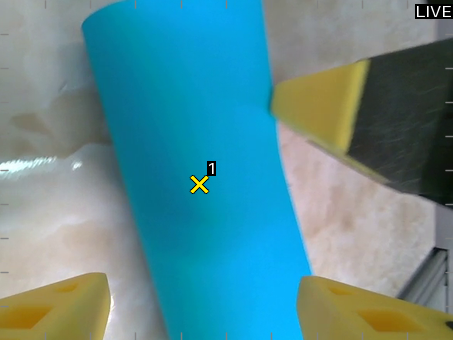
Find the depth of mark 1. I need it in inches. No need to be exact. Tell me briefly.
Depth: 5 in.
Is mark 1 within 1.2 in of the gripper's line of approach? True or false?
true
